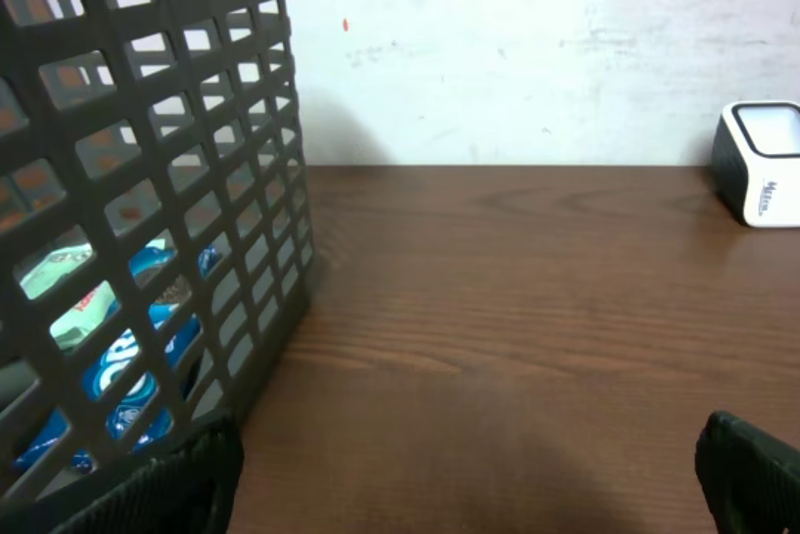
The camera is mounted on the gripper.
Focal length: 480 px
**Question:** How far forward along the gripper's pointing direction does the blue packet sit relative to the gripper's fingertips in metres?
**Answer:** 0.078

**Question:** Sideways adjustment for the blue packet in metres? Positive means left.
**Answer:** +0.135

